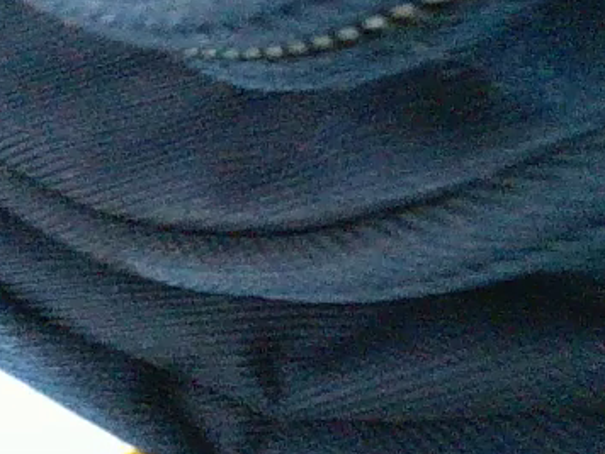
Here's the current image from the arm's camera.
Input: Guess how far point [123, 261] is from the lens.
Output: It's roughly 0.060 m from the lens.
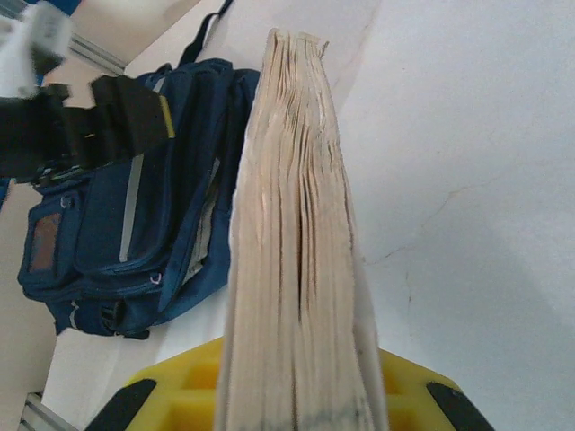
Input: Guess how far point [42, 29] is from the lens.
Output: It's roughly 0.256 m from the lens.
